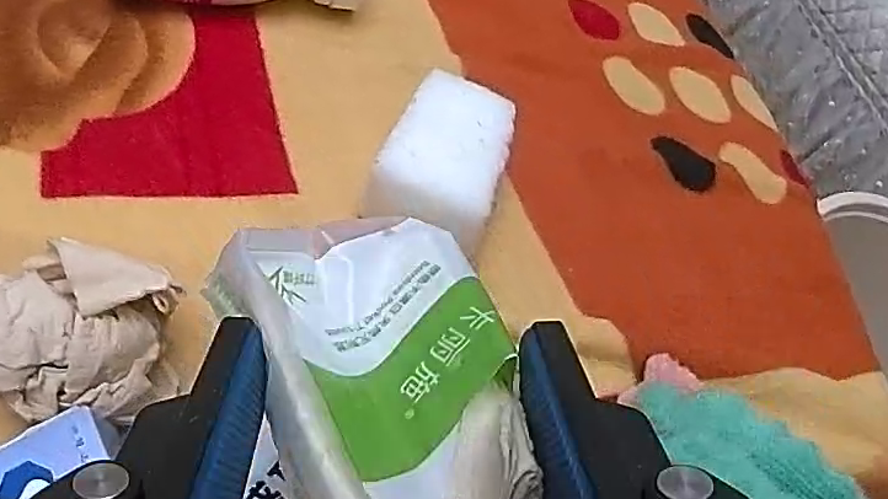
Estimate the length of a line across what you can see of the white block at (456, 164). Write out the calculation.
True size: about 3.9 cm
Endpoints: (388, 138), (498, 180)
Size in pixels = sqrt((498 - 388)^2 + (180 - 138)^2) = 118 px
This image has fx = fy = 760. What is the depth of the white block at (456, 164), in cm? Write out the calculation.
Distance from the camera = focal length * true size / size in pixels = 760 * 3.9 / 118 = 25.1 cm
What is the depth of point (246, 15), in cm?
31.6
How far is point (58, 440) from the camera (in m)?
0.159
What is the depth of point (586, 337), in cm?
24.6
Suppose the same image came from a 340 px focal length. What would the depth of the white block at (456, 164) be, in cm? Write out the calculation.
Distance from the camera = focal length * true size / size in pixels = 340 * 3.9 / 118 = 11.2 cm
